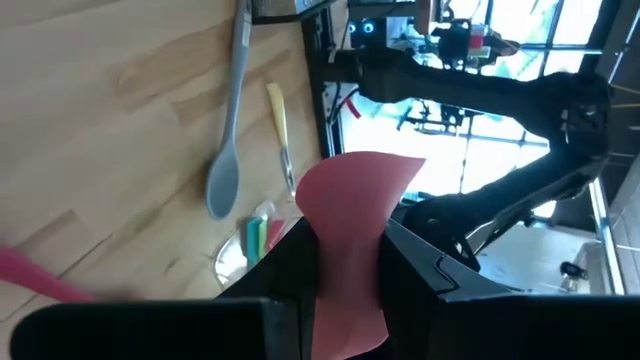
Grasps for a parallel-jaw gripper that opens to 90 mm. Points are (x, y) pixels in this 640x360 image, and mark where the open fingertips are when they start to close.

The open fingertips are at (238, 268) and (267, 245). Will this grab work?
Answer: No

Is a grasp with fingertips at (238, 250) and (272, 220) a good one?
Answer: Yes

